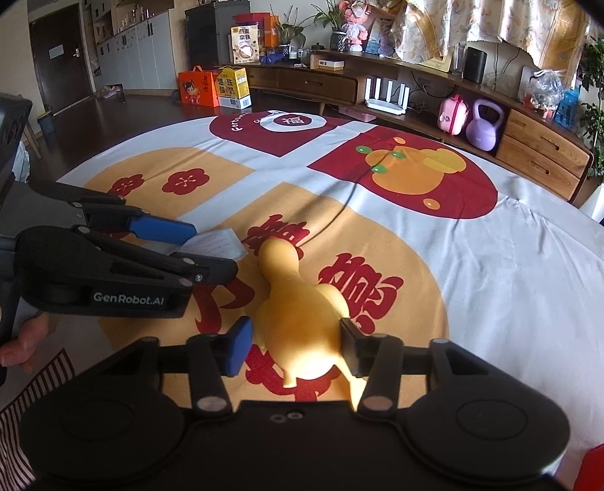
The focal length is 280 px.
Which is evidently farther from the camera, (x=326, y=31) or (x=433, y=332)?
(x=326, y=31)

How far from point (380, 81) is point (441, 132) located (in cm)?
47.4

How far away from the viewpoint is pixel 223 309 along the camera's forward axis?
7.09 inches

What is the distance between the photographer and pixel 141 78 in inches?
97.51

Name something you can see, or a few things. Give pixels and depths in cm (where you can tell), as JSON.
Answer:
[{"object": "packet", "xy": [215, 242], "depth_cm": 20.7}, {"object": "thin dark cable", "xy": [349, 197]}, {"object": "duck", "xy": [298, 302], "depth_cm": 13.0}]

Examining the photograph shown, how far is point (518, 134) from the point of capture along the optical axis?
36.88 inches

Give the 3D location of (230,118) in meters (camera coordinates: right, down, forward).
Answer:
(-0.111, -0.234, 0.428)

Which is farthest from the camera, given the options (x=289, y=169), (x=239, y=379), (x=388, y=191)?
(x=289, y=169)

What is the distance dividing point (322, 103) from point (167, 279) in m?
1.779

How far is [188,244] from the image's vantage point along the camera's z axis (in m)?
0.203

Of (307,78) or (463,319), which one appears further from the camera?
(307,78)

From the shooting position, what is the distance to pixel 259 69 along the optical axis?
1646 millimetres

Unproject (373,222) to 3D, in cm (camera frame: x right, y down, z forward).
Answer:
(6.8, -3.1, 24.3)

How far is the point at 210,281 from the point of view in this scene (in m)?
0.167

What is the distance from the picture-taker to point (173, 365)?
8.1 cm

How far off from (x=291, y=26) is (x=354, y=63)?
2.265 feet

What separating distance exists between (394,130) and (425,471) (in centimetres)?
46.0

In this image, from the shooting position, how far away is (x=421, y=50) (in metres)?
1.154
